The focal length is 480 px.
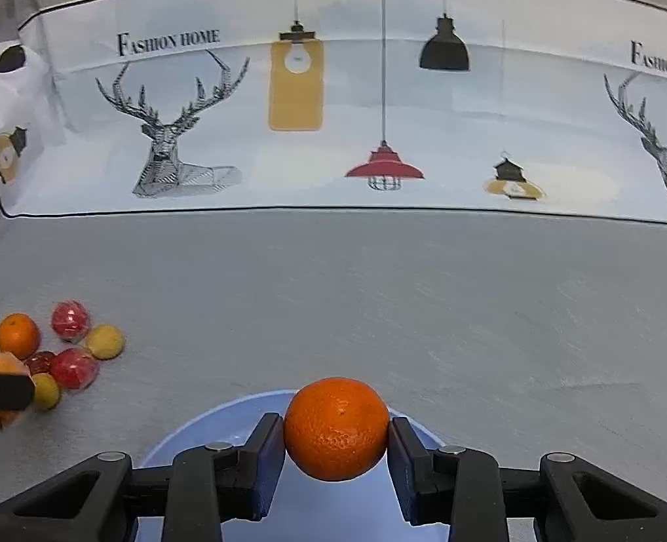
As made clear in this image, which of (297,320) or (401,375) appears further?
(297,320)

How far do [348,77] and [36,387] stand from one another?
433mm

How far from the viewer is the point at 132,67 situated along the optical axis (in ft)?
1.716

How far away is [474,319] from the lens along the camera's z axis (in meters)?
0.351

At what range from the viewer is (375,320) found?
1.162 feet

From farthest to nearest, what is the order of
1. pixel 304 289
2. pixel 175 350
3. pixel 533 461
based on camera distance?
1. pixel 304 289
2. pixel 175 350
3. pixel 533 461

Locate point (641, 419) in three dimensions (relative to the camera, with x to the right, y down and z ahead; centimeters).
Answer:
(20.7, 9.5, 27.3)

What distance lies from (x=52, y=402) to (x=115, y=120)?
15.16 inches

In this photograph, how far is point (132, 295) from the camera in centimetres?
38.5

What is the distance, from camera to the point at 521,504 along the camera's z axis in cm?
8.4

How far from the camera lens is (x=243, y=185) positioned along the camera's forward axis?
500mm

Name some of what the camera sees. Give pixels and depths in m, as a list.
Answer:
- mandarin (336, 428): 0.128 m

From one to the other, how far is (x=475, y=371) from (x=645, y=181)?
14.20 inches

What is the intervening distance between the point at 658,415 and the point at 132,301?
0.406m

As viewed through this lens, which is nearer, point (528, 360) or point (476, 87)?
point (528, 360)

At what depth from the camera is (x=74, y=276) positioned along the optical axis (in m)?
0.405

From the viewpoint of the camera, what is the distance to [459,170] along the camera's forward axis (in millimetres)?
501

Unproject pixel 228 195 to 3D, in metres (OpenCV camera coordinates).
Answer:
(-0.106, -0.077, 0.489)
